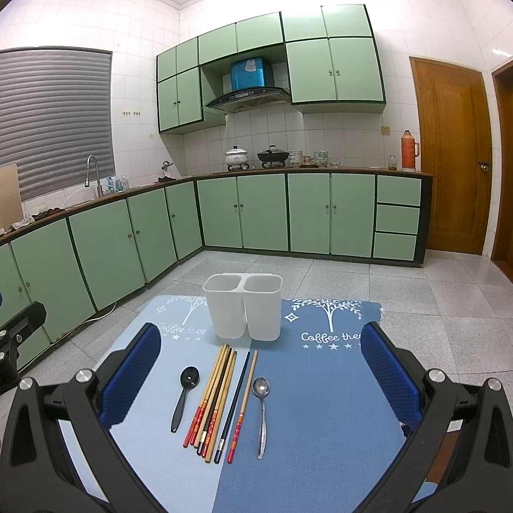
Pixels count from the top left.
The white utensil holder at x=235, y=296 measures 14.2 cm across.
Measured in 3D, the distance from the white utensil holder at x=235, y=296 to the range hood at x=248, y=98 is 208.7 cm.
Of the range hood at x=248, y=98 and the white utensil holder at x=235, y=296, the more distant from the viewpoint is the range hood.
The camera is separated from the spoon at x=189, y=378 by 37.9 cm.
